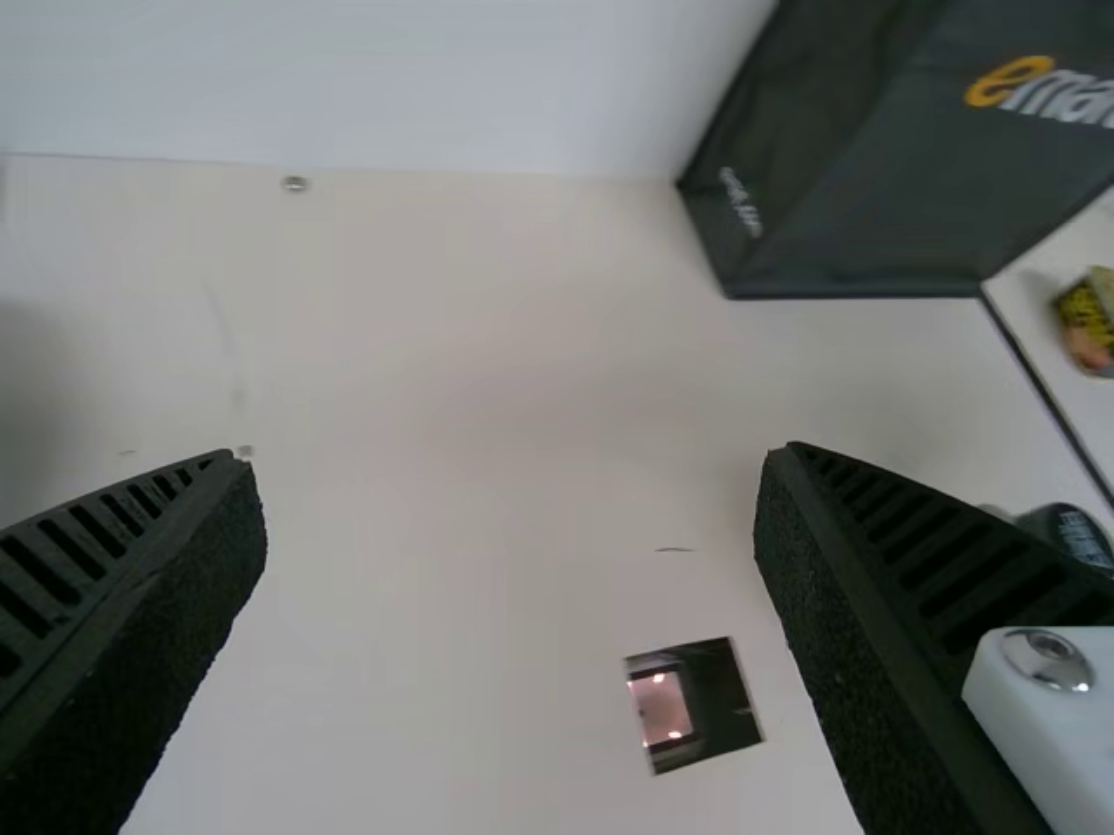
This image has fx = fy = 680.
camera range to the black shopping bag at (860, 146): 42 cm.
